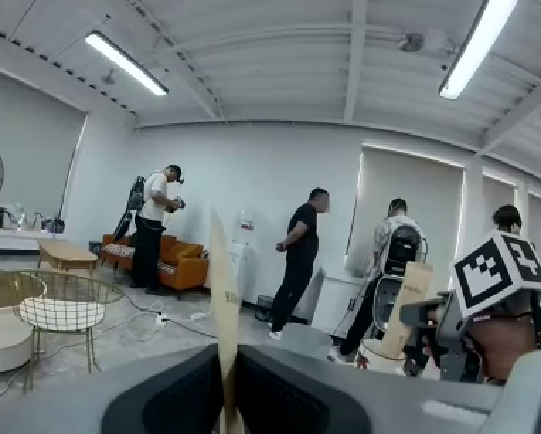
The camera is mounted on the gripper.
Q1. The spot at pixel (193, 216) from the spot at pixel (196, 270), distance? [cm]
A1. Somewhere around 93.1 cm.

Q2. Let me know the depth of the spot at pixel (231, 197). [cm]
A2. 317.3 cm, roughly.

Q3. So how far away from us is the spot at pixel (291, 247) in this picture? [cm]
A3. Looks like 228.4 cm.

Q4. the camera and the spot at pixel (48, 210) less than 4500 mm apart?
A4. yes

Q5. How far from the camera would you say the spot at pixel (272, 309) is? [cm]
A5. Its depth is about 228.2 cm.

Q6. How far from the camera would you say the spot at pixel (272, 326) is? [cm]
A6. Its depth is about 212.9 cm.

